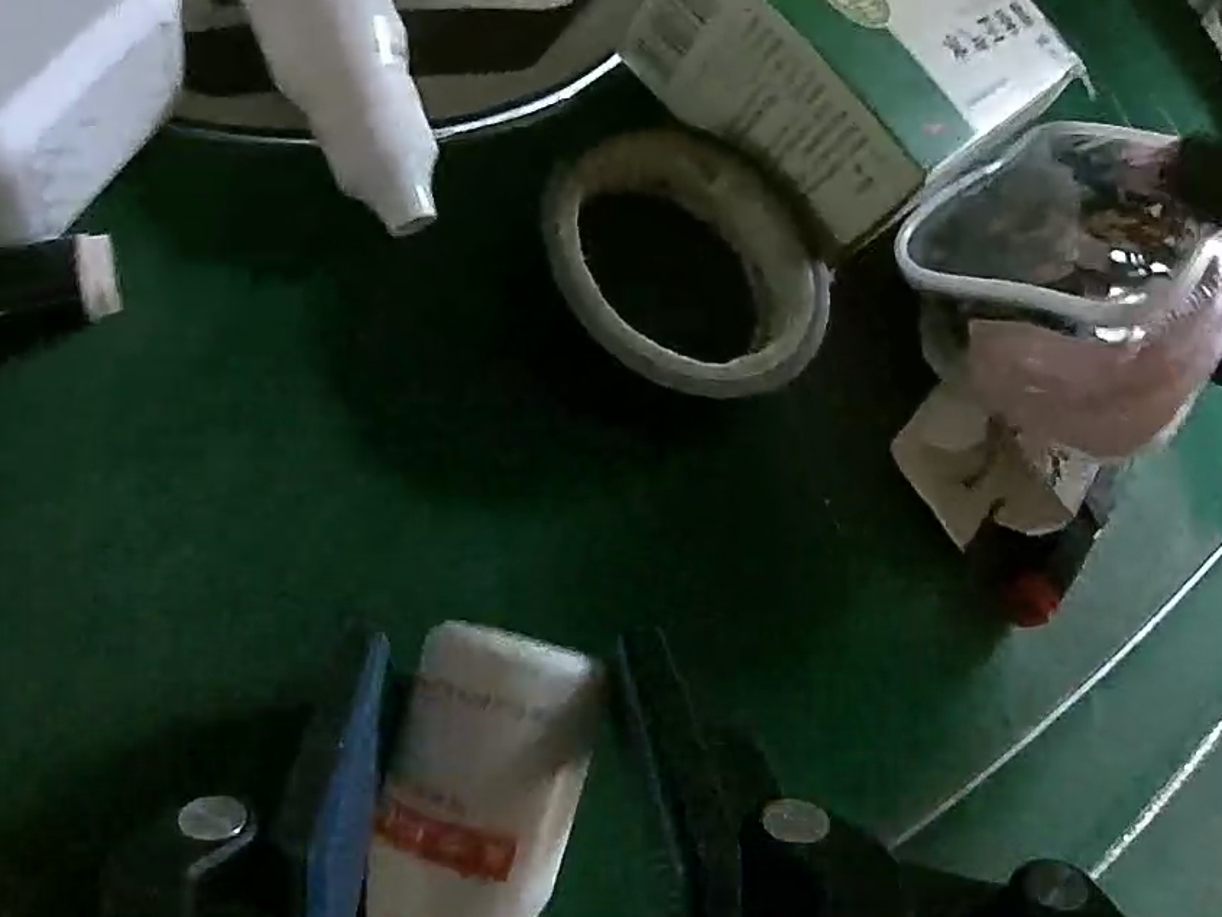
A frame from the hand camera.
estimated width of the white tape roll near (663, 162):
5.6 cm
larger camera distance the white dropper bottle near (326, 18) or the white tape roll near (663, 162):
the white tape roll
